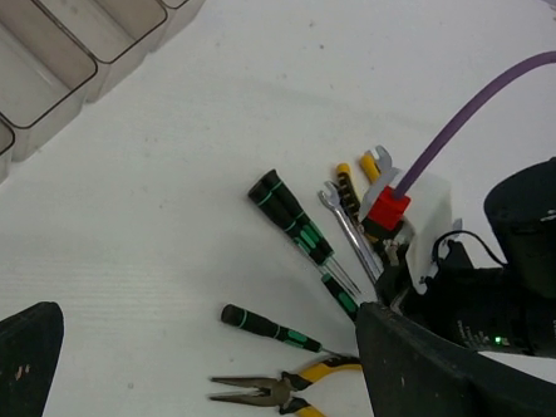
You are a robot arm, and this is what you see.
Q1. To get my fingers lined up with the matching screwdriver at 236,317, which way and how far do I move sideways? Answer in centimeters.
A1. 1.4 cm to the right

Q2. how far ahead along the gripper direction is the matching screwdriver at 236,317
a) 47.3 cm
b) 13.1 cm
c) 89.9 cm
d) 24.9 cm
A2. b

